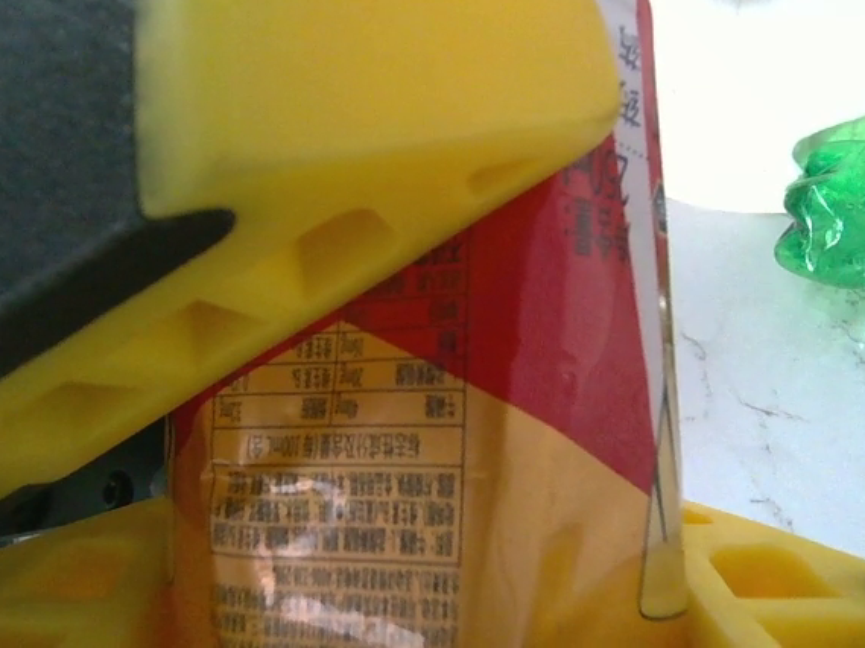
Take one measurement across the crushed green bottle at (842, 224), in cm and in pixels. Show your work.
Physical size: about 7.2 cm
Edge pixels: (842, 123), (842, 286)
Size in pixels = 286 - 123 = 163 px
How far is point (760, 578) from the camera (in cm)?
7.1
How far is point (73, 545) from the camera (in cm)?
7.1
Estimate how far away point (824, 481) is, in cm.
22.4
